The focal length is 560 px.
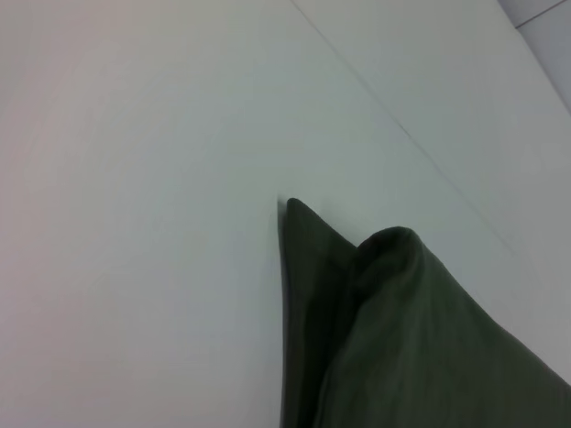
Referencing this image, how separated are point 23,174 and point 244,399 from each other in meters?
0.10

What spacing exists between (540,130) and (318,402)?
70.3 cm

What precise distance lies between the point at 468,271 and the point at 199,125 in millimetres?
244

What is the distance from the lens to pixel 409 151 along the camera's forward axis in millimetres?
386

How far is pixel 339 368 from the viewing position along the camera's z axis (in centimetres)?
22.1

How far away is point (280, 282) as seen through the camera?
22.5cm

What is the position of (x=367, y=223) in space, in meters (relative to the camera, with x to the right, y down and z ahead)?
(0.044, 0.005, 0.301)

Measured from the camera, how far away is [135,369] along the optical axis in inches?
6.29

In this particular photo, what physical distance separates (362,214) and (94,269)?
0.17 m

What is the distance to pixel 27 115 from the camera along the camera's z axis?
0.538 feet

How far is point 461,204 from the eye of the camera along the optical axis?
428 millimetres

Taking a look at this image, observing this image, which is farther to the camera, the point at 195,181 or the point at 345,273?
the point at 345,273

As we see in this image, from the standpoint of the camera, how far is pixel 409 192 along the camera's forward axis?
14.15 inches

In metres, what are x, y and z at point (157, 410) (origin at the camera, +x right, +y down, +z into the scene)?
(-0.037, 0.057, 0.161)

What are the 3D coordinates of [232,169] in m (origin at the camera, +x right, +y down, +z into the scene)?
(-0.022, -0.018, 0.228)

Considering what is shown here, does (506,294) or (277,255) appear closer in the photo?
(277,255)

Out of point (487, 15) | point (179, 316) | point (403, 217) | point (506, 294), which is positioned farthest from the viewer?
point (487, 15)

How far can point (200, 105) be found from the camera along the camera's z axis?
228mm

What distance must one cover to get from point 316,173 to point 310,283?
0.07 m

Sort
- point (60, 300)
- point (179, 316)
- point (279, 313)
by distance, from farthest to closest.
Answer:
point (279, 313), point (179, 316), point (60, 300)

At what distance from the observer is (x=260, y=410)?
19.2 centimetres

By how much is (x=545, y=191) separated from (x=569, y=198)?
0.13 m
